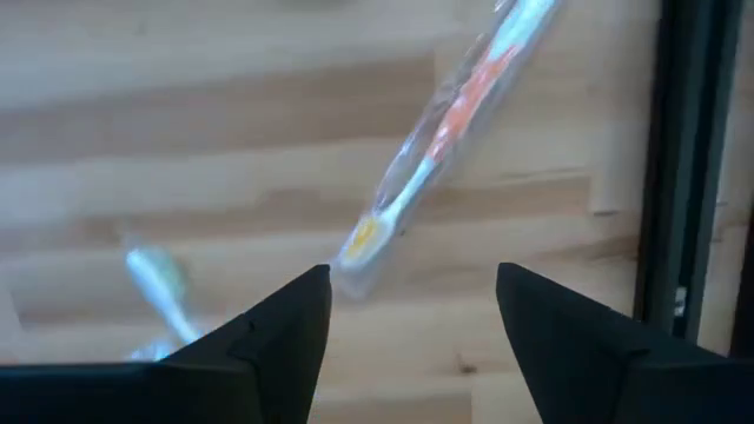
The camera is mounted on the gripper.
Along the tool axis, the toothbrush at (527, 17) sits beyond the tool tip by 8.2 cm.
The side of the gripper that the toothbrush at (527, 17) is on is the right.
